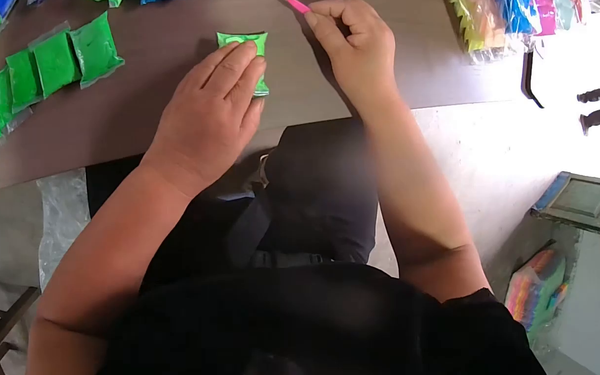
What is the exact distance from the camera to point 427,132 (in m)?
1.131

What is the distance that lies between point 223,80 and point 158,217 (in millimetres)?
135

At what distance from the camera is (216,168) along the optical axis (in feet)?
0.860

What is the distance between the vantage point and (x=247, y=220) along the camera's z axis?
0.313 meters

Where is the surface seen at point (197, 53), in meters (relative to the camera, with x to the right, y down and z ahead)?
(-0.104, -0.138, 0.276)

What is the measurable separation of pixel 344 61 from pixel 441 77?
188 millimetres

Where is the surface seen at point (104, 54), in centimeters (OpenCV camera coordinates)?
(-19.2, -13.2, 23.3)

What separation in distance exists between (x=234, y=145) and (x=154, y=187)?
0.081 meters

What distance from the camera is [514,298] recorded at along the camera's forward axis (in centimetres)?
145.0

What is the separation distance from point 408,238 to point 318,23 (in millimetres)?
247

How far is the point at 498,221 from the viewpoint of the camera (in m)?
1.331

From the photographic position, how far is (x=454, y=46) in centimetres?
36.7

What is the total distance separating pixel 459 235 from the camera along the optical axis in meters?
0.300

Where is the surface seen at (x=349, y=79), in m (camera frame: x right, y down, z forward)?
(0.050, -0.106, 0.282)

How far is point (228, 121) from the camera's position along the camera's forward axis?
246 millimetres

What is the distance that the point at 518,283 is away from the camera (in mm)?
1391

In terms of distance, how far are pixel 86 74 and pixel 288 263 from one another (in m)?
0.289
